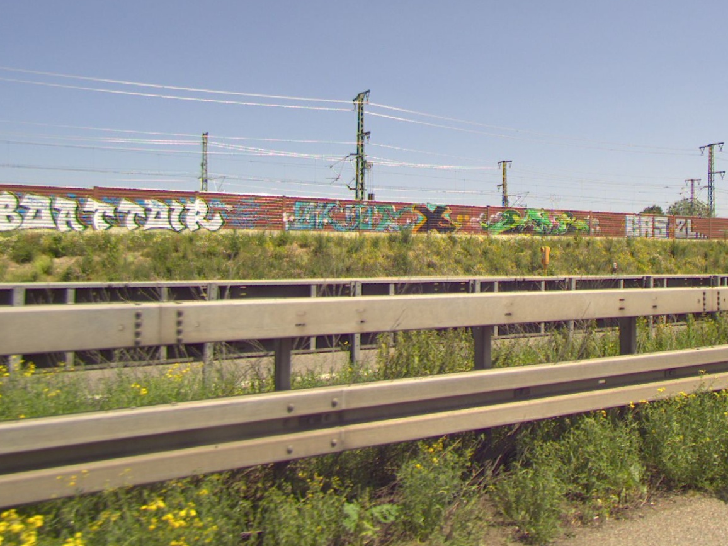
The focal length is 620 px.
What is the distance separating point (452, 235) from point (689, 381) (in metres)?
36.9

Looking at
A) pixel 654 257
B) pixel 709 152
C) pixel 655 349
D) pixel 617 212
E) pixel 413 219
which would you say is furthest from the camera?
pixel 709 152

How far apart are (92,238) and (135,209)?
3.26 metres

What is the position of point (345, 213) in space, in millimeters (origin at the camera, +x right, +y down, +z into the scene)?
(-1092, -3722, 40083)

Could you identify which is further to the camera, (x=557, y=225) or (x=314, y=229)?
(x=557, y=225)

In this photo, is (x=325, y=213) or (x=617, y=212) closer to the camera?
(x=325, y=213)

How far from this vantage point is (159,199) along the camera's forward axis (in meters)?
35.7

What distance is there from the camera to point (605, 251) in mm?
42708

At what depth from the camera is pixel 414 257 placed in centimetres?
3641

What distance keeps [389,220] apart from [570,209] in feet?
52.5

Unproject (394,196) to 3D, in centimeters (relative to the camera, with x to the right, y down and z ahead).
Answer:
(210, -493, 4152)

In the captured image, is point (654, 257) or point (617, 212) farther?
point (617, 212)

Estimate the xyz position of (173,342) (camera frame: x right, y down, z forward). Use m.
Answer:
(-0.89, 0.31, 3.10)

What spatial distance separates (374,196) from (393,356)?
3591cm

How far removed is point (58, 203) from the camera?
1335 inches

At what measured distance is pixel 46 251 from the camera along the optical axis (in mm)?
30002

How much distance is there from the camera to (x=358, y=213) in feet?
132

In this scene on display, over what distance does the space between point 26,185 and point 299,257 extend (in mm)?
13818

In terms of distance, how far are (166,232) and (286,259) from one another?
6.41 meters

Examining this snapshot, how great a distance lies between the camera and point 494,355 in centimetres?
528

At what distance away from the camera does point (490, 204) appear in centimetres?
4433

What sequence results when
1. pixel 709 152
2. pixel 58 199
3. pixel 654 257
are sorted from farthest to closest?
pixel 709 152, pixel 654 257, pixel 58 199

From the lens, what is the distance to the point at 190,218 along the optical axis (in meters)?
36.4
